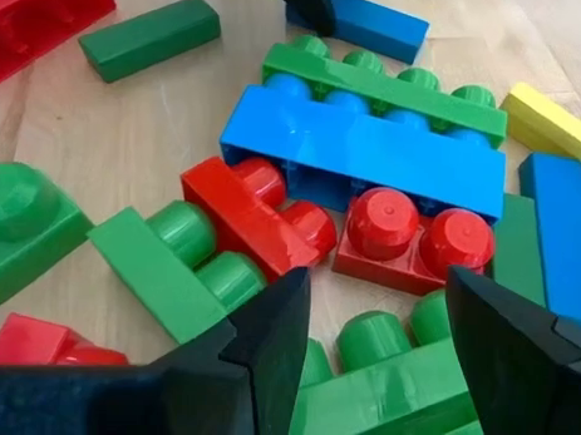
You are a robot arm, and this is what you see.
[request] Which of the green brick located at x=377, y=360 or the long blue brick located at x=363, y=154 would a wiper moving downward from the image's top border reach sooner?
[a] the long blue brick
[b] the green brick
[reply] a
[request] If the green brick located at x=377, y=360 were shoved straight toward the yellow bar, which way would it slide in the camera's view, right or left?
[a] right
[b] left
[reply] a
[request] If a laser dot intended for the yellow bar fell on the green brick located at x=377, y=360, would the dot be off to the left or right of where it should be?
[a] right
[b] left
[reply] b
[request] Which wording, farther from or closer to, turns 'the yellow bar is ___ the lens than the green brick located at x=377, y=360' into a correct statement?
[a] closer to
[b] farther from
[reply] b
